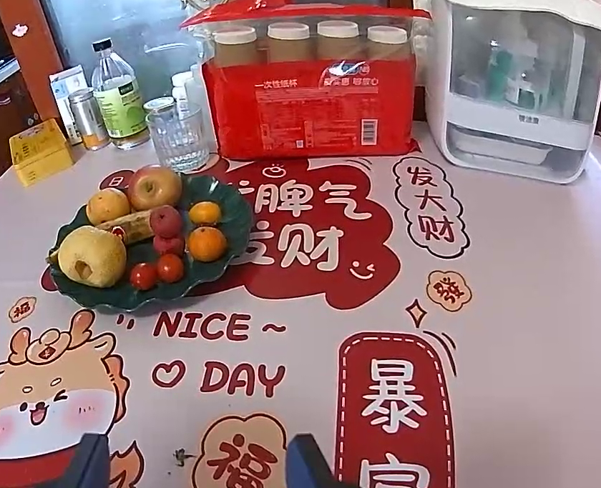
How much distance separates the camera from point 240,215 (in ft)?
1.636

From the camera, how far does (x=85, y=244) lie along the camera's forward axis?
398 mm

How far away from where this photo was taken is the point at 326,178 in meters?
0.595

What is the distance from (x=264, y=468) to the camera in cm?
29.2

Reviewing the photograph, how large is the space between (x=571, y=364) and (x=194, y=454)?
1.188 ft

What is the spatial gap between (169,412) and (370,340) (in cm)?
18.8

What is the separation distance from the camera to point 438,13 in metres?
0.509

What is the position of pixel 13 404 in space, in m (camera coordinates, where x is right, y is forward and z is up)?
(-0.265, 0.323, -0.145)

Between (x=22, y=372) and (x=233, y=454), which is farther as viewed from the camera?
(x=22, y=372)

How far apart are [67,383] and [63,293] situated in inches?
4.06

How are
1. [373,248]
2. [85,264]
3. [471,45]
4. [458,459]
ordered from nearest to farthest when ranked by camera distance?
[458,459], [85,264], [373,248], [471,45]

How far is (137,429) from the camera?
313 mm

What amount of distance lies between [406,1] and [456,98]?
222 mm

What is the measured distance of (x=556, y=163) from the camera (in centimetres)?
58.7

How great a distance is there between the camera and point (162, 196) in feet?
1.631

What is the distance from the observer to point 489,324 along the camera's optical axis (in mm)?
398

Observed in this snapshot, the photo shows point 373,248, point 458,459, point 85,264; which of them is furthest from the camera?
point 373,248

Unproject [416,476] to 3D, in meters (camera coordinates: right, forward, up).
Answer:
(0.095, 0.286, -0.165)

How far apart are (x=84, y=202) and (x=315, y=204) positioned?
1.090 ft

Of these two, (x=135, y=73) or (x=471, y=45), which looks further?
(x=135, y=73)

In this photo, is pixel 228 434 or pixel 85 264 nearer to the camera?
pixel 228 434

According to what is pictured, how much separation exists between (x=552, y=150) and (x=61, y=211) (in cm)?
73.5

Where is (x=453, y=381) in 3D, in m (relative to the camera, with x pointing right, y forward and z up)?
(0.137, 0.350, -0.111)
